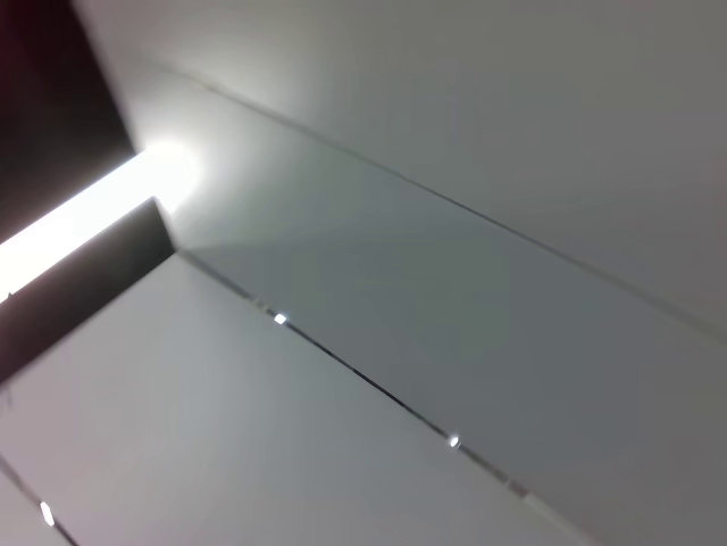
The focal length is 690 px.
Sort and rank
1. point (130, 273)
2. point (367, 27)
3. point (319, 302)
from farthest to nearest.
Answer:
point (130, 273)
point (319, 302)
point (367, 27)

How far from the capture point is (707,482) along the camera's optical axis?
0.63 metres

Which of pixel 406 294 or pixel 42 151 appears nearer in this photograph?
pixel 406 294

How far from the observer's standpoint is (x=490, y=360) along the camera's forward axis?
752 millimetres

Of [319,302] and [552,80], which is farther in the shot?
[319,302]

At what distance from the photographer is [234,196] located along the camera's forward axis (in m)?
0.92

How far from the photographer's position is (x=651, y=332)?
0.57m

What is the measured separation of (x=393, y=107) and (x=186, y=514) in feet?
1.92

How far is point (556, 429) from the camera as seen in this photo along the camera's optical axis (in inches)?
29.29

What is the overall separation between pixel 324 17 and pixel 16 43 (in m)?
2.18

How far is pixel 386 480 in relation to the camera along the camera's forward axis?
0.89m

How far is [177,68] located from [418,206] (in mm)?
355

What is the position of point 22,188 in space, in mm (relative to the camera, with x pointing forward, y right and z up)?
(2693, -1353, 335)

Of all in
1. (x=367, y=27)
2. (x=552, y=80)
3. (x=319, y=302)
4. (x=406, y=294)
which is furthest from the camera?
(x=319, y=302)

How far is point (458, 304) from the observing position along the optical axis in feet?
2.39

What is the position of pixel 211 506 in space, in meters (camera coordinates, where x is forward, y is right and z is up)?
(0.884, -0.203, -0.296)

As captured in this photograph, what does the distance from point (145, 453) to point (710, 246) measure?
751 millimetres

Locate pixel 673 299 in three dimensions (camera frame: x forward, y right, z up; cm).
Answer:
(53.8, 23.4, -1.9)

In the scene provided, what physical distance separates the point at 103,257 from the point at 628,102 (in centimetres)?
287.6

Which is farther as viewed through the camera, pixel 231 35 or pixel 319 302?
pixel 319 302

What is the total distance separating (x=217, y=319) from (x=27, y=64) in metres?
1.86

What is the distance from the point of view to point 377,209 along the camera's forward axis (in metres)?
0.72

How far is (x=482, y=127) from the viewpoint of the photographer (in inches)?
22.03
